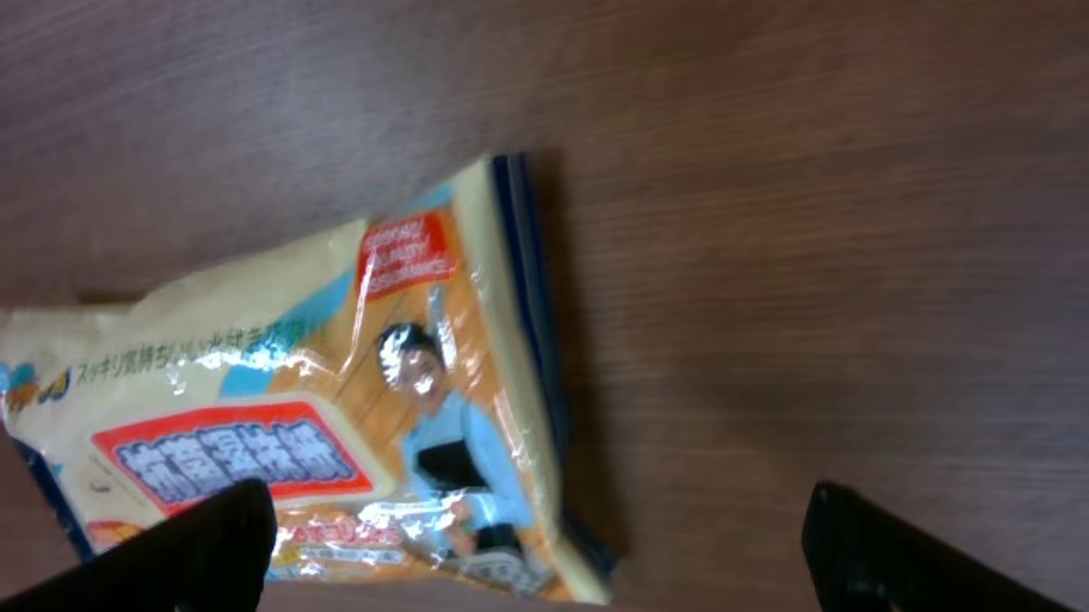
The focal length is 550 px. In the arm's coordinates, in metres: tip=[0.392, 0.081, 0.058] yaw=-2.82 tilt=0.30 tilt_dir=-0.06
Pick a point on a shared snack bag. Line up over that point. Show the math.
Shared snack bag: pixel (330, 368)
Going straight down, the gripper lands at: (606, 356)
Offset right in the image ≈ -0.070 m
Offset up in the image ≈ 0.000 m
Image right, in the arm's axes = (cos(yaw), sin(yaw)) = (cos(-2.82), sin(-2.82)) = (-0.949, -0.316)
Image up, in the arm's axes = (-sin(yaw), cos(yaw)) = (0.316, -0.949)
Move = offset right × image right + offset up × image up = -0.070 × (-0.949, -0.316) + 0.000 × (0.316, -0.949) = (0.066, 0.022) m
Goal = tip + move = (0.392, 0.081) + (0.066, 0.022) = (0.458, 0.103) m
Distance to move = √(0.066² + 0.022²) = 0.070 m
Lined up before the move (within 0.02 m)? 0.070 ≥ 0.02, so no
